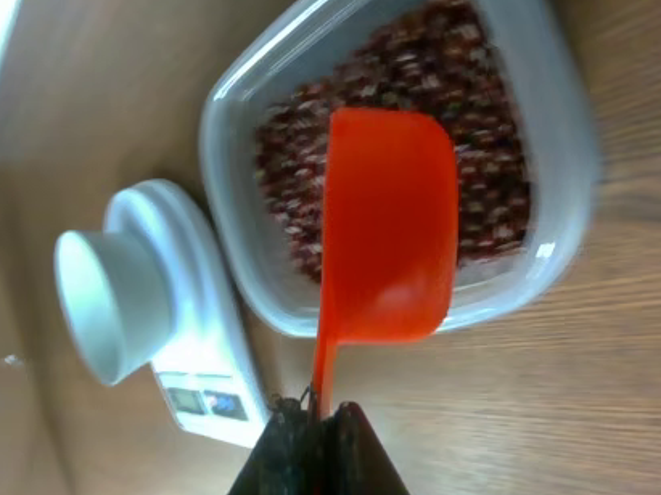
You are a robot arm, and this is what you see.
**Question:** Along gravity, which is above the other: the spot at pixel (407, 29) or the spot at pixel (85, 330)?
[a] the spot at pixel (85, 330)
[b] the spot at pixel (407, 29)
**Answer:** a

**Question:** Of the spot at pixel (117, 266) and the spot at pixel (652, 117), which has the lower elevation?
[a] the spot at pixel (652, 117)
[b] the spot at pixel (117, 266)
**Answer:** a

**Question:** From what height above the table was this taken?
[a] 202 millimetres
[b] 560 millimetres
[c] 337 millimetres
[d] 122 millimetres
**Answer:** a

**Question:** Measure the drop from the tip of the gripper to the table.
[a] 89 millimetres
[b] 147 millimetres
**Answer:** b

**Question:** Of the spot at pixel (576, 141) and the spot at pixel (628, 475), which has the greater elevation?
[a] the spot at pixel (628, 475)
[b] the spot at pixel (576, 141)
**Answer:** b

